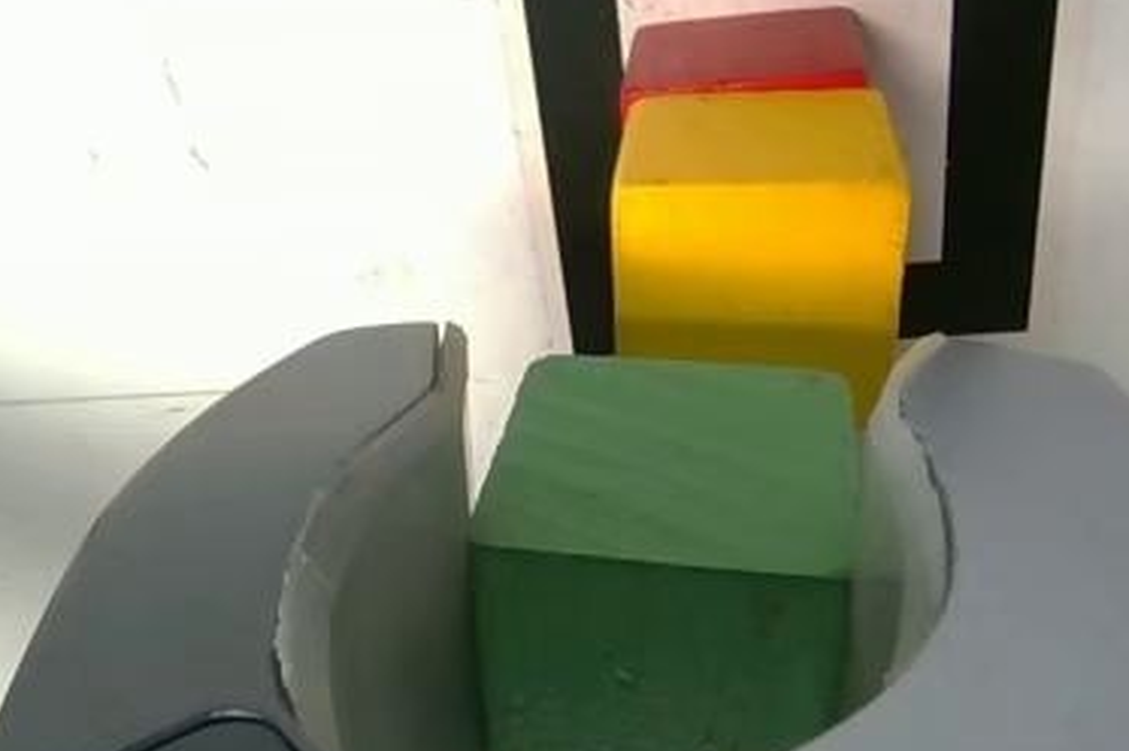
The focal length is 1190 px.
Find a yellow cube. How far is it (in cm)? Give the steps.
Pixel: (761, 210)
Edges: (612, 225), (904, 259)
Size in pixels = √((904 - 612)² + (259 - 225)²) = 294 px
Actual size ≈ 3.9 cm
Depth = focal length × actual size / size in pixels = 1190 × 3.9 / 294 = 15.8 cm
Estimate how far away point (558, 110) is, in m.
0.242
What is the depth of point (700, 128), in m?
0.179
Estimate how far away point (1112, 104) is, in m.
0.221
